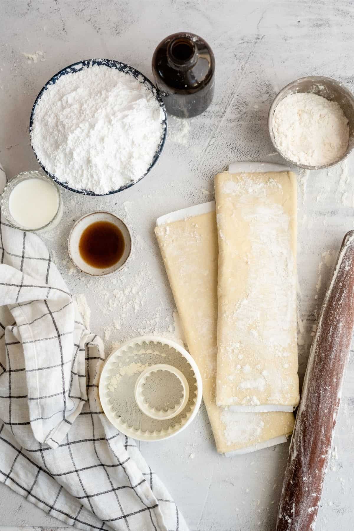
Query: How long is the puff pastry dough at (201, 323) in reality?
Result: 26.6 cm
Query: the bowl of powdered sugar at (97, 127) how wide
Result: 13.6 cm
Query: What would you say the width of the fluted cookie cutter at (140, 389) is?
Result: 10.7 cm
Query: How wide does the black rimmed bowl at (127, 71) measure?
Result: 13.6 cm
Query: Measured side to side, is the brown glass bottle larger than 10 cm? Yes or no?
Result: No
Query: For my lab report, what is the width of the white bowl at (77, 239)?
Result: 6.8 cm
